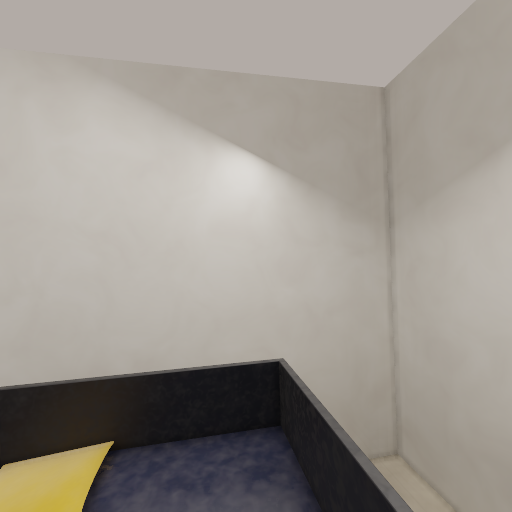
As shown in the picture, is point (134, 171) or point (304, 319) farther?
point (304, 319)

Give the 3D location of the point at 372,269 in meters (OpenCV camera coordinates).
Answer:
(0.938, 0.109, 2.236)

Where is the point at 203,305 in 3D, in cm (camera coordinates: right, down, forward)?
(-37.3, 35.2, 197.3)

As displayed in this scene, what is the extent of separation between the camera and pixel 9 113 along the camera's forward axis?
1.763 m

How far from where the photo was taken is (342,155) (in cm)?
220.4

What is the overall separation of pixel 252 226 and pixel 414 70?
62.68 inches

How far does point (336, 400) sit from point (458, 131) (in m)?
2.013

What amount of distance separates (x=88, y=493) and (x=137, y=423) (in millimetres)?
234

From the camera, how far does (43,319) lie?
5.832 feet

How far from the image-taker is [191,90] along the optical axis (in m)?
1.986

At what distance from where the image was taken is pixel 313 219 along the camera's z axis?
7.042 feet

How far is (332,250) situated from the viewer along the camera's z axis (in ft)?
7.126

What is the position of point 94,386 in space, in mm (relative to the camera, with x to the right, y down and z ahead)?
(-599, 484, 1029)

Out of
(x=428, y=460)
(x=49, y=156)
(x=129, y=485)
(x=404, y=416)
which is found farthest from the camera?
(x=404, y=416)

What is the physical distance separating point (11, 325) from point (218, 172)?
1.659 m

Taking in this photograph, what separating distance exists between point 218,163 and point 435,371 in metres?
2.069

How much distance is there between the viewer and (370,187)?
224.7 cm

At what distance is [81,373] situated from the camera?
181.4 cm

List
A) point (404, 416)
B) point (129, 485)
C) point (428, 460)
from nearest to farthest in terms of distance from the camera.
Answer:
point (129, 485)
point (428, 460)
point (404, 416)

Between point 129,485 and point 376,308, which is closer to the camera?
point 129,485

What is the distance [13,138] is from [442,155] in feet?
8.948

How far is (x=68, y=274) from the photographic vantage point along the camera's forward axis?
71.28 inches

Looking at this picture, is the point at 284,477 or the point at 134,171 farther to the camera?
the point at 134,171
